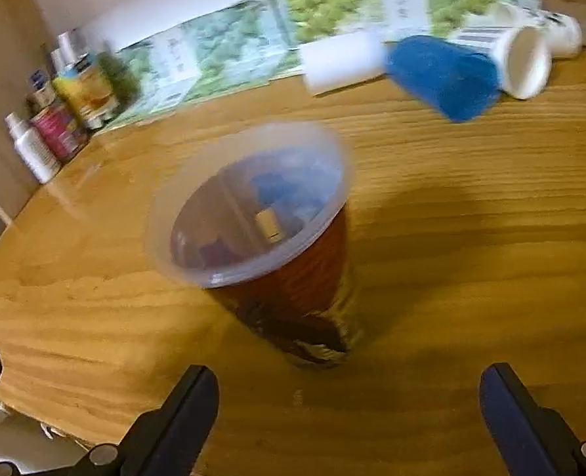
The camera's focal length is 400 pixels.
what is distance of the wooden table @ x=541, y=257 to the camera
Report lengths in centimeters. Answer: 21.4 centimetres
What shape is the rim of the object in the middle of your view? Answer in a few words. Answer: Round, like a ring
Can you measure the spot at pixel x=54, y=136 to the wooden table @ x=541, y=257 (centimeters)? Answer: 66.8 centimetres
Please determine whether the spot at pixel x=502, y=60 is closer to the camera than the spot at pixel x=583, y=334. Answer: No
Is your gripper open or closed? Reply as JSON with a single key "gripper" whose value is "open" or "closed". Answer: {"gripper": "open"}
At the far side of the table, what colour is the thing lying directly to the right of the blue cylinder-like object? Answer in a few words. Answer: White
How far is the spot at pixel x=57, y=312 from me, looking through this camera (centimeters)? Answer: 33.8 centimetres
